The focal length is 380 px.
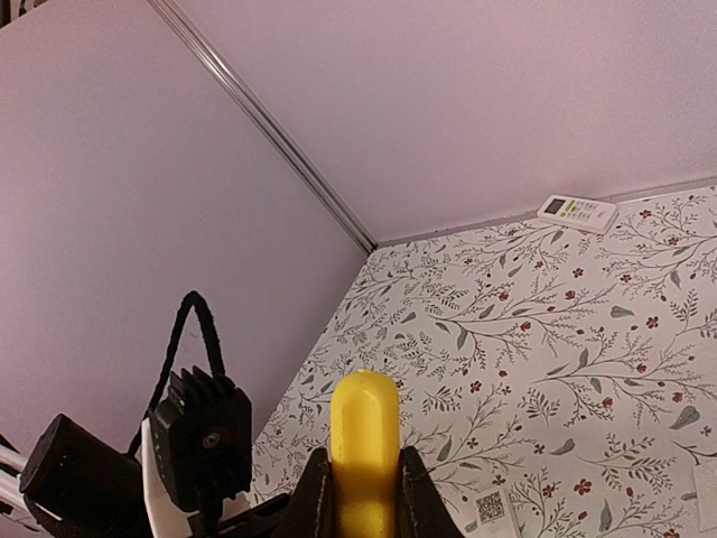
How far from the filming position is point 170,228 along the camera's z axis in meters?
0.648

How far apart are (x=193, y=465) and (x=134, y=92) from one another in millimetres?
743

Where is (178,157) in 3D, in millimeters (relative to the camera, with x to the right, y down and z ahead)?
(-353, -213, 666)

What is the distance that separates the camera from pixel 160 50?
0.642 metres

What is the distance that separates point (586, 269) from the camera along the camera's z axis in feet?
1.532

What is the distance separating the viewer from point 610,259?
1.469 ft

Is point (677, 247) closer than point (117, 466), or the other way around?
point (117, 466)

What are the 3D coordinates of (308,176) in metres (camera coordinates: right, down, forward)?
(-0.118, -0.208, 0.859)

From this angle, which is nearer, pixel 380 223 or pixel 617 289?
pixel 617 289

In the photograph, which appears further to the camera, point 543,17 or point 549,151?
point 549,151

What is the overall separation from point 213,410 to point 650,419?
38.4cm

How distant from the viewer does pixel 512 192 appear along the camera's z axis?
2.114ft

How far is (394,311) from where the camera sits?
0.686 meters

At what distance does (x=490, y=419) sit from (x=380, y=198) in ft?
1.786

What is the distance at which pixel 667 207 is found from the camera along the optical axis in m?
0.426

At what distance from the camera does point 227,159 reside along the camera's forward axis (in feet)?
2.433

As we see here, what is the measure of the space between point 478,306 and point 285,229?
0.455 m

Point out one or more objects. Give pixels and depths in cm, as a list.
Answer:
- QR label [491,507]: 31.0 cm
- yellow screwdriver handle [364,443]: 8.1 cm
- broader white remote [577,211]: 53.0 cm
